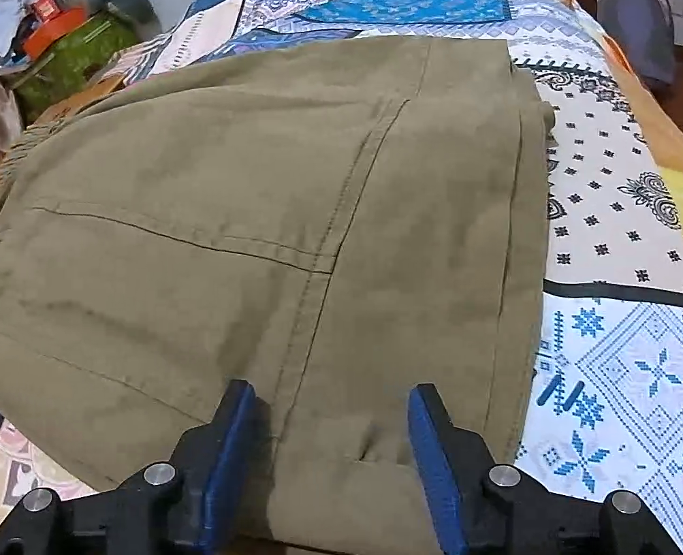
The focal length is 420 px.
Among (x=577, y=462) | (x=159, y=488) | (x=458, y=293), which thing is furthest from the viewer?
(x=458, y=293)

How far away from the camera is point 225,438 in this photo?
0.087m

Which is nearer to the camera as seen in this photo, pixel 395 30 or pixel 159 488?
pixel 159 488

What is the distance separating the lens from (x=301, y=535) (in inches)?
3.72

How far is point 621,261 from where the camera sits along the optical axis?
6.16 inches

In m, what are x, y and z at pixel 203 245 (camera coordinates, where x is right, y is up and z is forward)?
(-0.052, 0.012, 0.154)

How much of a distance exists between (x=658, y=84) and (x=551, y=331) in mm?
1390

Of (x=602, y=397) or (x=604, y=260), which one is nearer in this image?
(x=602, y=397)

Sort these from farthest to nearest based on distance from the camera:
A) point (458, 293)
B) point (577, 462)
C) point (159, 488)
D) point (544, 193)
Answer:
point (544, 193), point (458, 293), point (577, 462), point (159, 488)

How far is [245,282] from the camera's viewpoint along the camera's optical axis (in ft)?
0.473

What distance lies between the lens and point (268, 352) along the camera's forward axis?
0.131 meters

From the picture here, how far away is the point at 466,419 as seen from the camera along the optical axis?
12.1 cm

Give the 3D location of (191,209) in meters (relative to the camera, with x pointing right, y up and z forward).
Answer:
(-0.062, 0.029, 0.166)

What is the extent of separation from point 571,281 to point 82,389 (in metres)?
0.191

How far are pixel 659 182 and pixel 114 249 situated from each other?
276mm

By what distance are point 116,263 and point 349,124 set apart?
4.89 inches

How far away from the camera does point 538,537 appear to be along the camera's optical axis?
0.184ft

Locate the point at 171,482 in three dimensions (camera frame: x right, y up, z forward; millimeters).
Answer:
(-33, -39, 69)

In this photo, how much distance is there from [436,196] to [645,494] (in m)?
0.139

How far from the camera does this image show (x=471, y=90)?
22.6 centimetres

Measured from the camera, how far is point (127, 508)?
0.200ft

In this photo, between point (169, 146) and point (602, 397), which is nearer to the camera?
point (602, 397)

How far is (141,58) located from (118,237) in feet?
3.555
